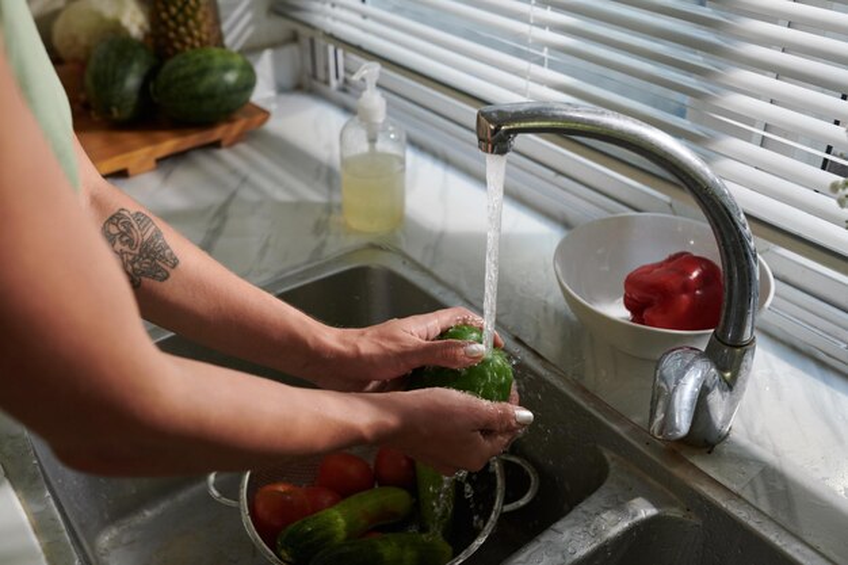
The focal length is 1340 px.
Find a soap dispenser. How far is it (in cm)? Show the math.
Pixel: (373, 161)
Opposite edges: (370, 63), (374, 232)
Size in pixels = √((374 − 370)² + (232 − 63)²) = 169 px
True size ≈ 19.6 cm
Distance = focal length × true size / size in pixels = 1340 × 19.6 / 169 = 155.4 cm
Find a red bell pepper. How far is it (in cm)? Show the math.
Pixel: (675, 293)
Opposite edges: (625, 297), (722, 289)
Size in pixels = √((722 − 625)² + (297 − 289)²) = 97 px
True size ≈ 9.3 cm
Distance = focal length × true size / size in pixels = 1340 × 9.3 / 97 = 128.5 cm
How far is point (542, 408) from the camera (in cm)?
131.8
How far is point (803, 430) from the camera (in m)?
1.251
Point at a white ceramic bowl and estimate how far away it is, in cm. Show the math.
Pixel: (619, 255)
Opposite edges: (557, 274), (774, 282)
Size in pixels = √((774 − 557)² + (282 − 274)²) = 217 px
True size ≈ 22.6 cm
Distance = focal length × true size / size in pixels = 1340 × 22.6 / 217 = 139.6 cm
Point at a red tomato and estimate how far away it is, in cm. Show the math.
Pixel: (278, 508)
Opposite edges: (256, 530), (300, 488)
Size in pixels = √((300 − 256)² + (530 − 488)²) = 61 px
True size ≈ 5.7 cm
Distance = focal length × true size / size in pixels = 1340 × 5.7 / 61 = 125.2 cm
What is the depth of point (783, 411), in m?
1.273
